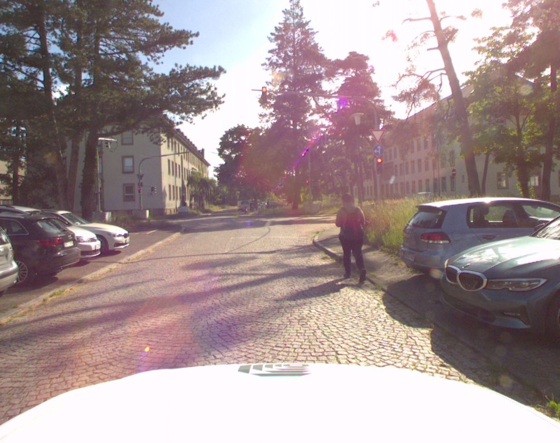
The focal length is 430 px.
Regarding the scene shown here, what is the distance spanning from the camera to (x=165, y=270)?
10.4 m

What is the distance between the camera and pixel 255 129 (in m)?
50.9

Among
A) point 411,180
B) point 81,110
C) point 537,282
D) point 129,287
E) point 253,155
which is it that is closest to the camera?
point 537,282

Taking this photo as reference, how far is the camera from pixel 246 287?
7.97 meters

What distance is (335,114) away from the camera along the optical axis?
43450mm

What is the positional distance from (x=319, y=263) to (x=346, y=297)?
3.89m

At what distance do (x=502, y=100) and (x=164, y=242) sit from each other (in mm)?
27808

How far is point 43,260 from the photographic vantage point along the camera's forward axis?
8.60 m

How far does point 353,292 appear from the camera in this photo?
745cm

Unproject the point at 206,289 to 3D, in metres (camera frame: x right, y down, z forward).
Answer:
(-1.35, 1.20, 7.88)

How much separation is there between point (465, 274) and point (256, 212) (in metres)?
46.5

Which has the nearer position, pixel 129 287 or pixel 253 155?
pixel 129 287

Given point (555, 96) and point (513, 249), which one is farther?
point (555, 96)

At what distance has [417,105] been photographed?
27908 millimetres

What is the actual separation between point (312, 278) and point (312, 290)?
1.28m

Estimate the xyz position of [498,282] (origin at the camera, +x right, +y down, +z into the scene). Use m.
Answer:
(2.36, 0.65, 4.82)

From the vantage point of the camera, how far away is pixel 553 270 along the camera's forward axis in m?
4.51

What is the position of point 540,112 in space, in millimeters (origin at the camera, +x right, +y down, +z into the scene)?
(14129, -5886, 23777)

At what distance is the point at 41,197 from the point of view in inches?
2092

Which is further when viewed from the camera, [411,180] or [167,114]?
[411,180]

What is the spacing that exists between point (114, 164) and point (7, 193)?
13.1 metres

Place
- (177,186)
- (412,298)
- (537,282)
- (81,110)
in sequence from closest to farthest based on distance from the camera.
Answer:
1. (537,282)
2. (412,298)
3. (81,110)
4. (177,186)

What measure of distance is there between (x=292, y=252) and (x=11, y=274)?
7.92m
